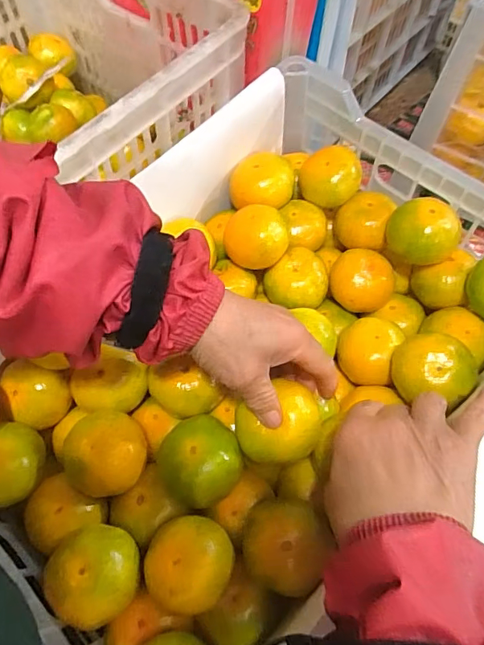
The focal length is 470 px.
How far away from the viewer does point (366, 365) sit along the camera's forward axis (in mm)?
424

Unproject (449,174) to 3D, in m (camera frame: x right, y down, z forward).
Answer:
(0.194, -0.138, 0.443)

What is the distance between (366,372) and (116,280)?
0.254m

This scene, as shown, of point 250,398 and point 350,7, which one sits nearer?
point 250,398

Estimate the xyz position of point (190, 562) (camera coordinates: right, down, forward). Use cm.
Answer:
(-3.5, 16.3, 31.3)

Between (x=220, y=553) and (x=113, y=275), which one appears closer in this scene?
(x=113, y=275)

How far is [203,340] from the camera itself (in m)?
0.297

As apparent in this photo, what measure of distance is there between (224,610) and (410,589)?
0.212 metres

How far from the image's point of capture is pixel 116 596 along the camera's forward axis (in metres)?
0.312

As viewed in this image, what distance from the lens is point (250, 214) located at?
17.57 inches

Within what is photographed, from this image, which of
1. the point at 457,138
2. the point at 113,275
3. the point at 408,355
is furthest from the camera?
the point at 457,138

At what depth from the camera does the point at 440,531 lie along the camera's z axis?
20.2 cm

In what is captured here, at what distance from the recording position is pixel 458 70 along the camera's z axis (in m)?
0.530

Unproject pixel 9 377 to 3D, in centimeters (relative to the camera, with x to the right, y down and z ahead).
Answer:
(-19.5, 4.6, 38.7)

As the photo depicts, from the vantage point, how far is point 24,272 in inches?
9.53

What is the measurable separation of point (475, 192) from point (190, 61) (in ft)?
0.974

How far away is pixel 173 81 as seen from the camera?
44.9 centimetres

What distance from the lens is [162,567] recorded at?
31.4 centimetres

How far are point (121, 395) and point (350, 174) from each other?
0.314 meters

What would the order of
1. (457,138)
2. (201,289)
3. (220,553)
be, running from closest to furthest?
1. (201,289)
2. (220,553)
3. (457,138)

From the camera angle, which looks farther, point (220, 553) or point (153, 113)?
point (153, 113)

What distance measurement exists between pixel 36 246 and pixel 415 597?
232mm

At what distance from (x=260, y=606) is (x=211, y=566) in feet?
0.196
